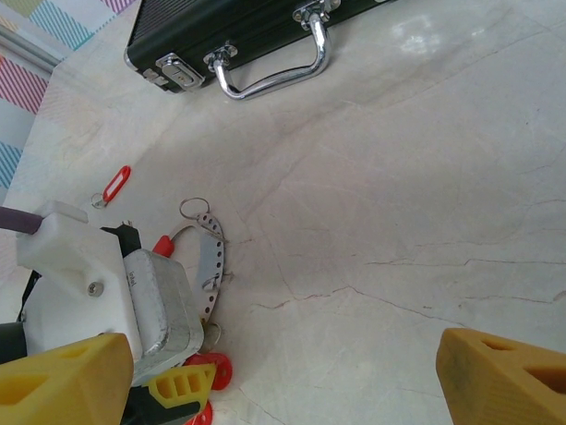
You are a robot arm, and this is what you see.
Query: In this photo, does the spot at pixel column 73, row 284 lie less than 300 mm from the point the shot was taken from? Reply YES or NO.
Result: YES
Query: does the camera sit more than 400 mm from the spot at pixel column 270, row 173
Reply YES or NO.
Result: NO
Query: Is the spot at pixel column 30, row 86 further back in the scene than the spot at pixel column 359, row 260? Reply YES or NO.
Result: YES
Query: What is the distance between the camera and the spot at pixel column 412, row 41?
Result: 228 mm
Query: Compare the spot at pixel column 447, row 167 with the spot at pixel column 28, row 380: which one is closer to the camera?
Result: The spot at pixel column 28, row 380
